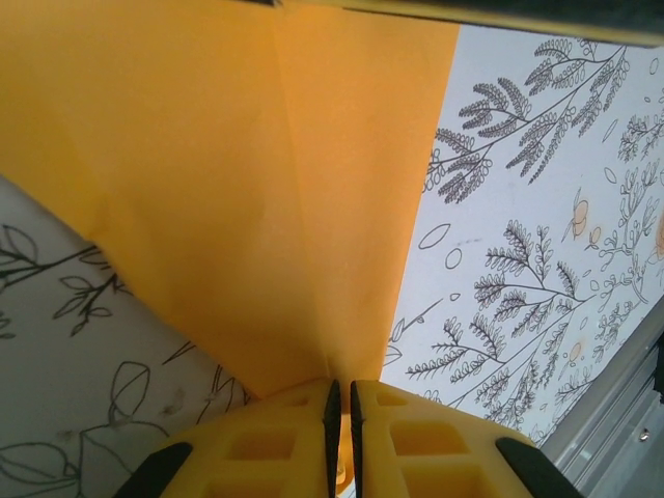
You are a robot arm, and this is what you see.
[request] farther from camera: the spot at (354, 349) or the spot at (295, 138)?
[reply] Probably the spot at (354, 349).
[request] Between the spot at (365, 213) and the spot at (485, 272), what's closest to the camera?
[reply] The spot at (365, 213) is nearer.
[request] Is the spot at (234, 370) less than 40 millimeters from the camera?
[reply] nope
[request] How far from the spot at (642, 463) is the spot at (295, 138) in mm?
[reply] My estimate is 402 millimeters.
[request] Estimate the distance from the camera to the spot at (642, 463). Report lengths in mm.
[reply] It's 320 millimeters away.
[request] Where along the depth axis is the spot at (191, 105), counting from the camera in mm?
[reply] About 59 millimeters from the camera.
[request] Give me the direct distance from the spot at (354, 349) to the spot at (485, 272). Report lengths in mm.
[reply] Looks like 50 millimeters.
